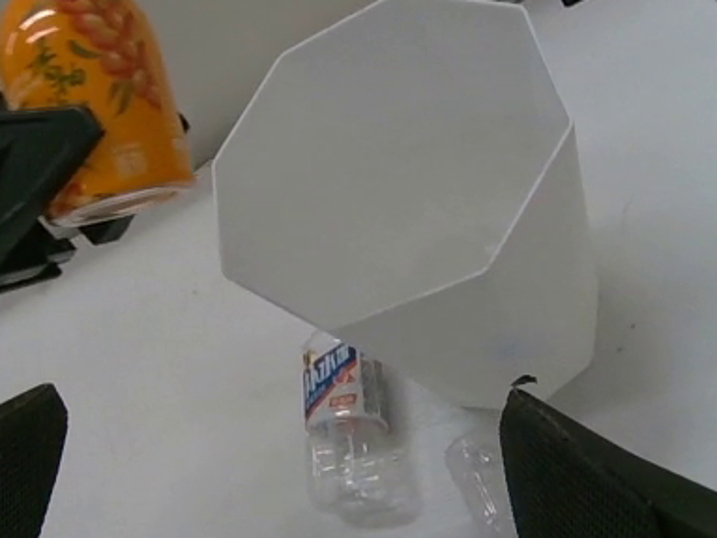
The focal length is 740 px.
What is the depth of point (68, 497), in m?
0.821
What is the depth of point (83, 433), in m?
0.845
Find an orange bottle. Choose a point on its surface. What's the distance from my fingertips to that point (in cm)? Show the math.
Where the fingertips would meet: at (280, 402), depth: about 14.9 cm
Orange bottle: at (75, 38), depth: about 27.4 cm
Ahead = object depth - fingertip depth = 27.4 - 14.9 = 12.5 cm
Right of the fingertips: about -8.2 cm
Down from the fingertips: about -12.3 cm
Distance = sqrt(ahead^2 + right^2 + down^2) = sqrt(12.5^2 + (-8.2)^2 + (-12.3)^2) = 19.4 cm
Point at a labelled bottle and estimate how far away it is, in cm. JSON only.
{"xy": [358, 477], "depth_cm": 65.1}
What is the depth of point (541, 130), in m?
0.479
